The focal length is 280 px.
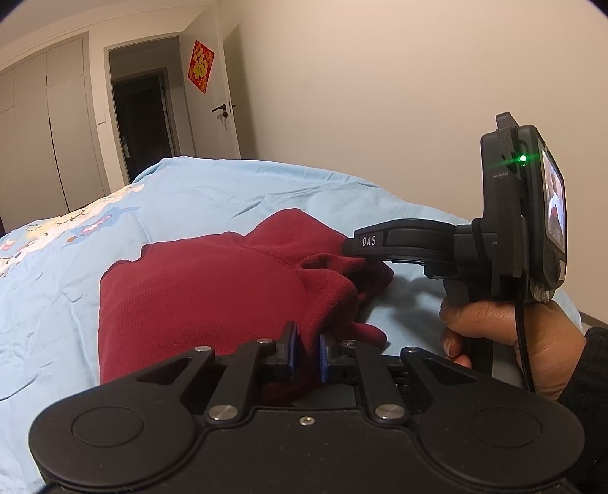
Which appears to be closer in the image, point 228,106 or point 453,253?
point 453,253

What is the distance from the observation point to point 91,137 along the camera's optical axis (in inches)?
76.47

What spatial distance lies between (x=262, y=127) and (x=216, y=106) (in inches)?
18.64

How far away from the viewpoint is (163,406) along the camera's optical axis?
61 mm

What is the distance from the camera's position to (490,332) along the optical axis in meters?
0.123

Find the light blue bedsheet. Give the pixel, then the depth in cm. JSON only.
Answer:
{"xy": [213, 198], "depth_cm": 59.2}

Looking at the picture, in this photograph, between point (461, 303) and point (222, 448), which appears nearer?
point (222, 448)

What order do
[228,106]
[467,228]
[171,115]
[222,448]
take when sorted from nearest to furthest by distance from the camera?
[222,448] < [467,228] < [228,106] < [171,115]

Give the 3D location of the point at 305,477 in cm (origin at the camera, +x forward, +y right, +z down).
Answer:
(4.5, -0.1, 4.3)

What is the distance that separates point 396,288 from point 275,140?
2.313 meters

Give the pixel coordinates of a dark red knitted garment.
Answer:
[198,289]

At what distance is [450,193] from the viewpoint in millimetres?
1247

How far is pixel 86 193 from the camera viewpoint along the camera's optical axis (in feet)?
6.833

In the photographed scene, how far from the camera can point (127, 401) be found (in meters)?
0.059

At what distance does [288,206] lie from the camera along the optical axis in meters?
0.466

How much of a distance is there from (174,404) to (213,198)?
586mm

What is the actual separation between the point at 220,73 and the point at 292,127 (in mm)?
788

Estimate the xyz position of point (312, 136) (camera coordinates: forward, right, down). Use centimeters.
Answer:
(190.4, 2.2, -90.3)

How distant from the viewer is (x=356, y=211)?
40.3 centimetres
